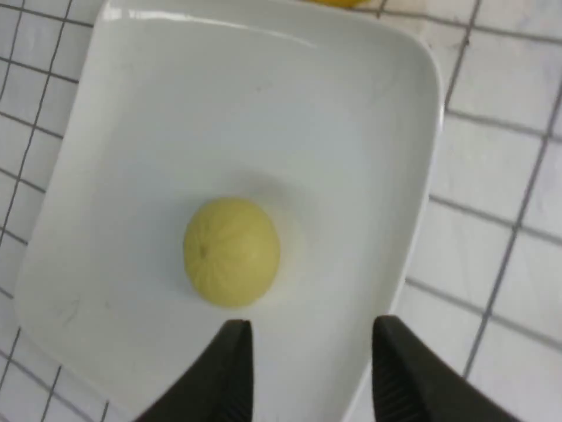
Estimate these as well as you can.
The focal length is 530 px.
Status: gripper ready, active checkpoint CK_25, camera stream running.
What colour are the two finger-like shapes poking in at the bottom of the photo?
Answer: They are black.
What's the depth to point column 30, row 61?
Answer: 40 cm
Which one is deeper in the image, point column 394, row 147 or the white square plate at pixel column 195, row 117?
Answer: the white square plate at pixel column 195, row 117
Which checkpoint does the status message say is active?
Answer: The active checkpoint is CK_25.
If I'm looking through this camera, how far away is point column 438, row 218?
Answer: 26 cm
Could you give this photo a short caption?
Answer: Small round item on a plate
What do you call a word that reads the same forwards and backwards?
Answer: It is called a palindrome.
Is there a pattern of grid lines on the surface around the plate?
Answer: Yes, dark lines form a grid on the surface around it.
